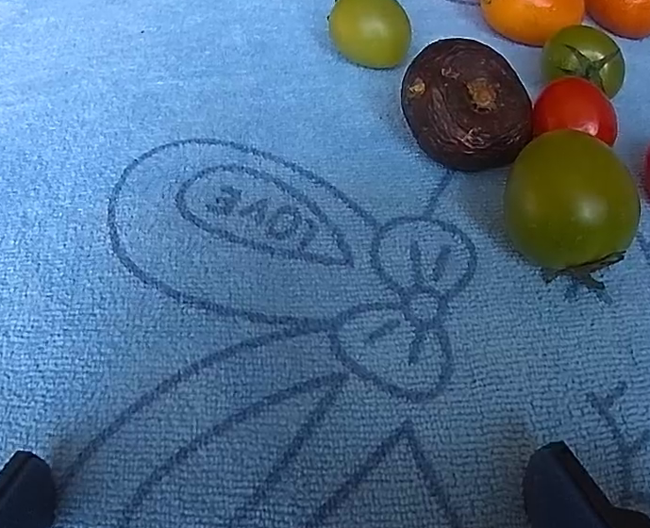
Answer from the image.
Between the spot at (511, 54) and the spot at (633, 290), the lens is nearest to the spot at (633, 290).
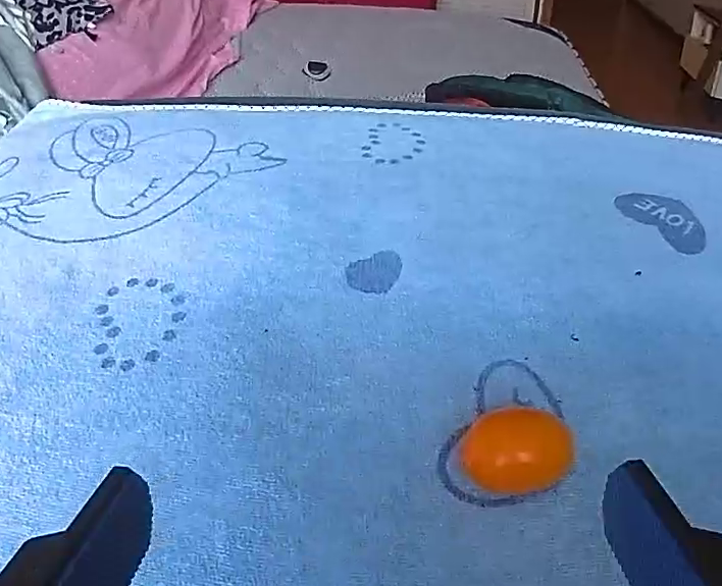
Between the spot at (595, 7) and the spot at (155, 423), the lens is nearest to the spot at (155, 423).
